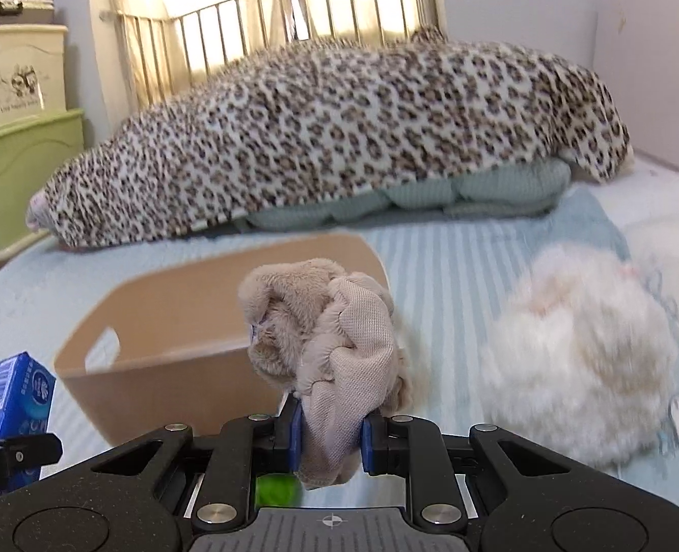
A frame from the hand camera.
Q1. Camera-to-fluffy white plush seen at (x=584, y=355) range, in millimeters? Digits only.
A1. 217

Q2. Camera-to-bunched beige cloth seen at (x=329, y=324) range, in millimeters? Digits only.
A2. 120

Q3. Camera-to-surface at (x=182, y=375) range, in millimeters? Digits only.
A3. 237

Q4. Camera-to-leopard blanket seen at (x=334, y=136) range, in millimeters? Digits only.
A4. 670

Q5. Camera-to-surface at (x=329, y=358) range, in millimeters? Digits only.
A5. 114

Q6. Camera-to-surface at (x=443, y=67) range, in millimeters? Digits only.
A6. 610

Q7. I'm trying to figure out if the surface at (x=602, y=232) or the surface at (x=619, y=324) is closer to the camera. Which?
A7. surface at (x=619, y=324)

